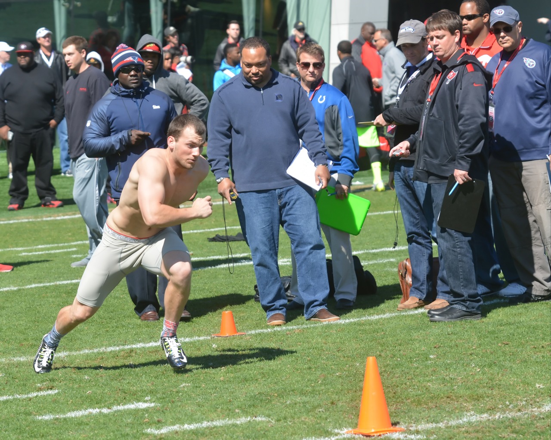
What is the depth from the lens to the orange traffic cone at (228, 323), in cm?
1431.2
